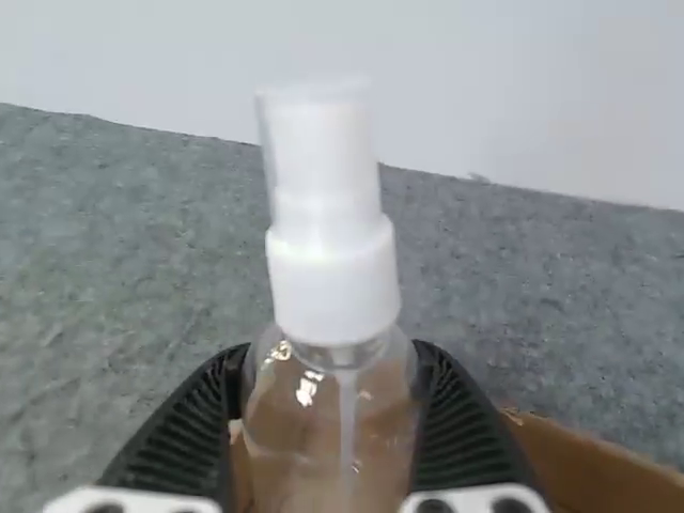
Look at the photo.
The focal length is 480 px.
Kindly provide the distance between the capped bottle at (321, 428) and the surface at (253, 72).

27.6cm

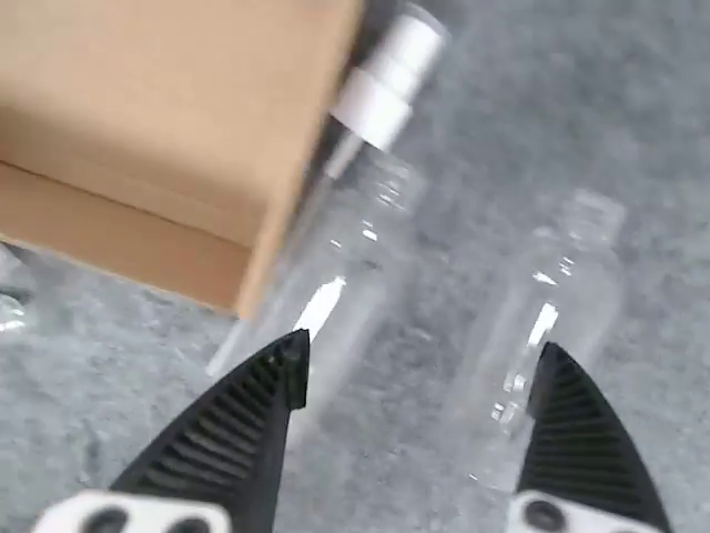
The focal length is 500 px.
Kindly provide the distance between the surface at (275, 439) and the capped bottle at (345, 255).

10.5cm

